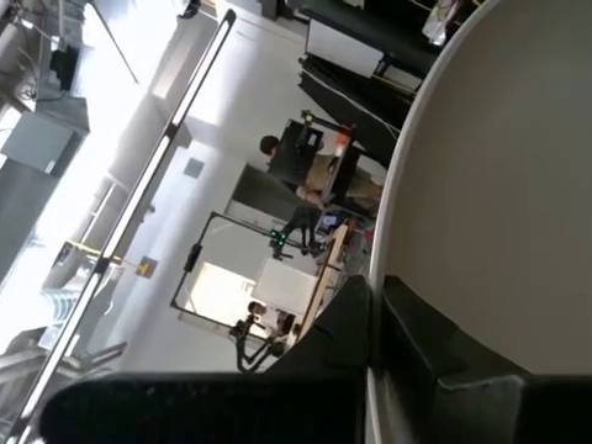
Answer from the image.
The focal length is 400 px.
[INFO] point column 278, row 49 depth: 179.6in
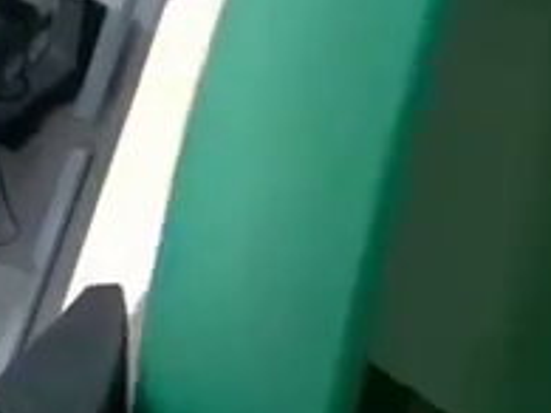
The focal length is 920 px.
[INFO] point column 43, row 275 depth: 82.0in
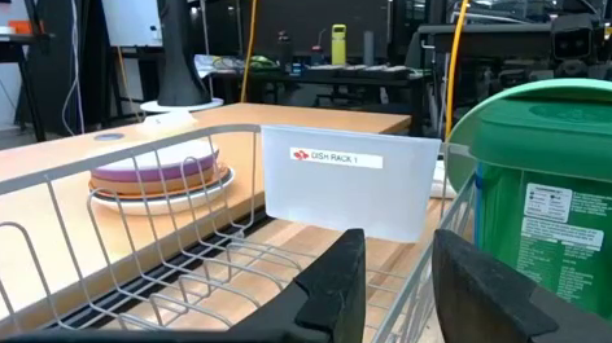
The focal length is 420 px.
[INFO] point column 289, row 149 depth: 20.2in
